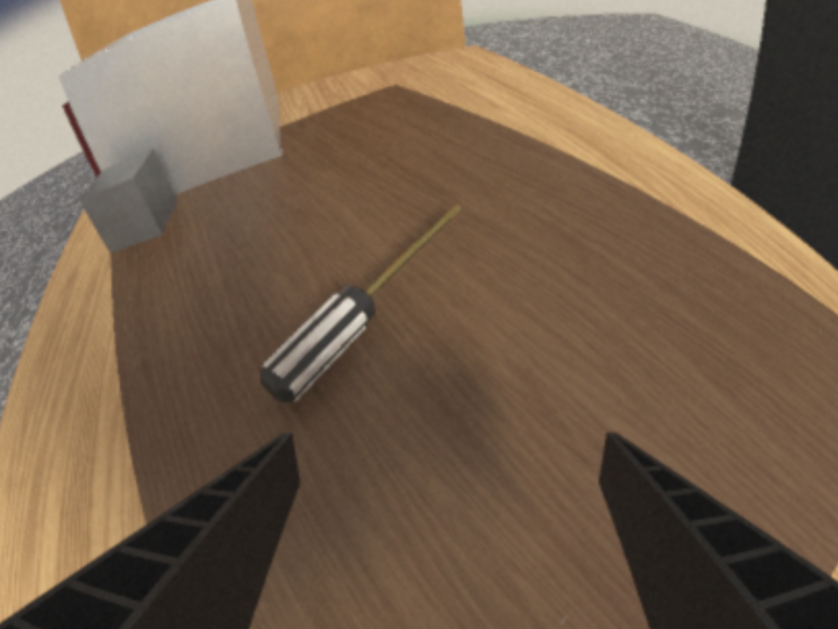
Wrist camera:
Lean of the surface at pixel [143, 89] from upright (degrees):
0 deg
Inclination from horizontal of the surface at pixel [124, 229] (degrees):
90 deg
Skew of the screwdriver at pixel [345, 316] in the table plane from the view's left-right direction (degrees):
54 deg
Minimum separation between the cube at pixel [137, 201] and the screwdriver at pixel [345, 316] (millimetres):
195 millimeters
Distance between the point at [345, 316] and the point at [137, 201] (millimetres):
217 millimeters
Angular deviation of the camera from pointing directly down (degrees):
45 deg
